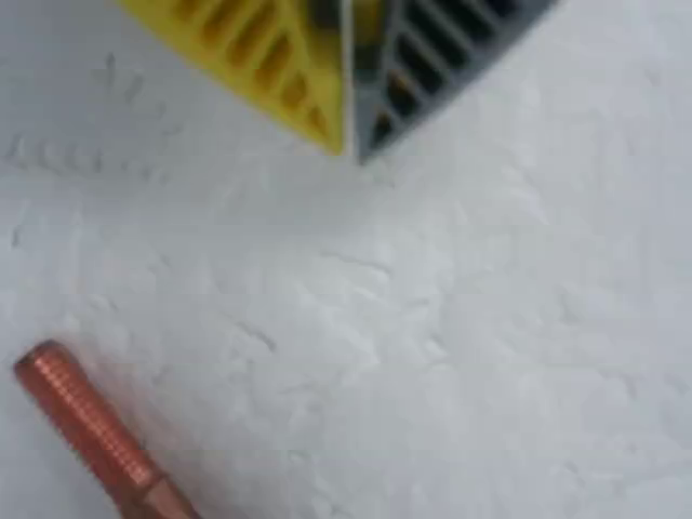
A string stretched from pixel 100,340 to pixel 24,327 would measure 2.2 cm.
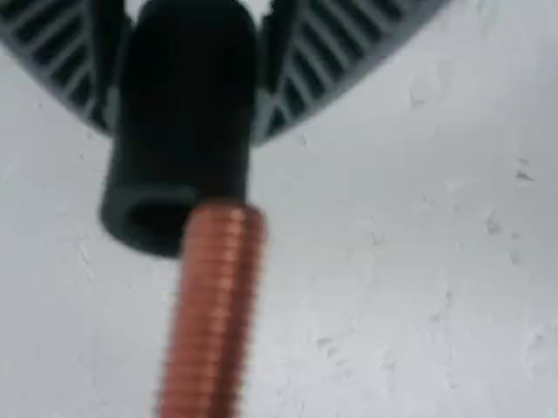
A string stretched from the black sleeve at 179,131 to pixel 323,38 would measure 2.3 cm.
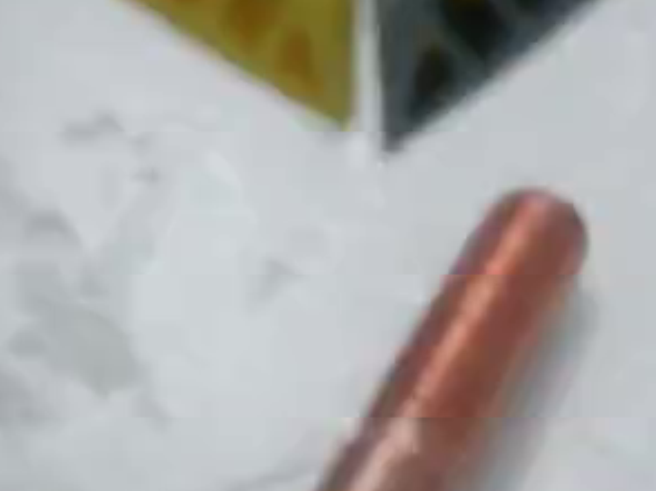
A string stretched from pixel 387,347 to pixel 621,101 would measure 5.7 cm.
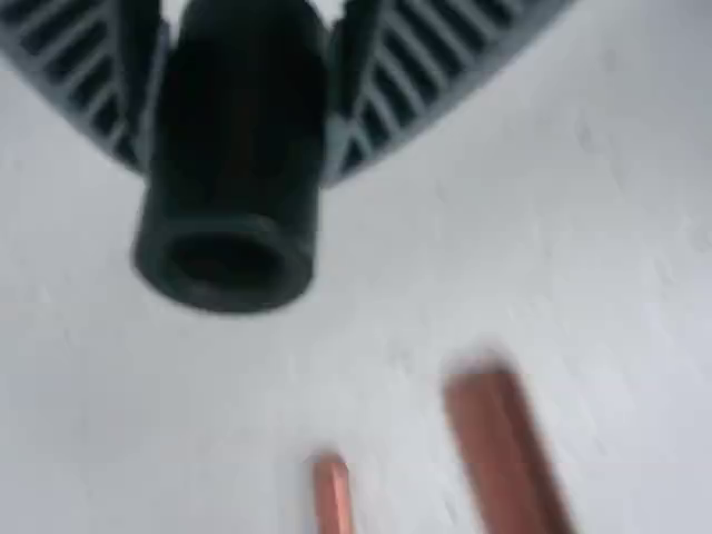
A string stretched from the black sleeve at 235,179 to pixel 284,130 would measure 0.9 cm.
